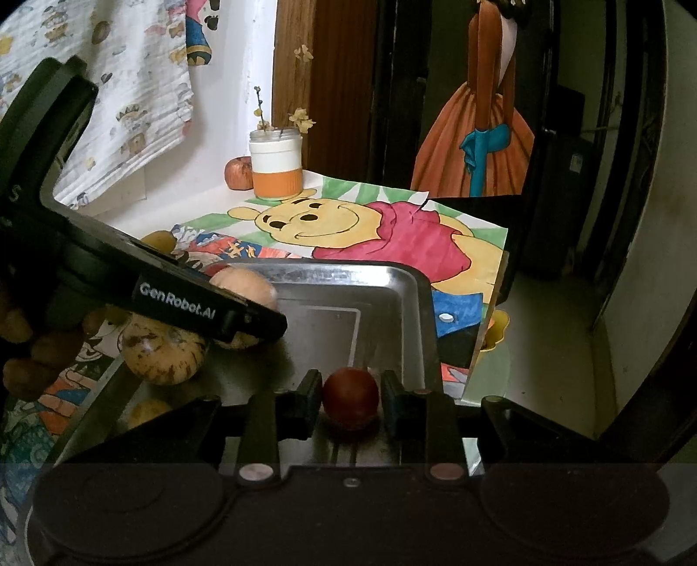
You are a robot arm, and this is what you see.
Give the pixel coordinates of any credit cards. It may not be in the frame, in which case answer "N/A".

N/A

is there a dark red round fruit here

Yes

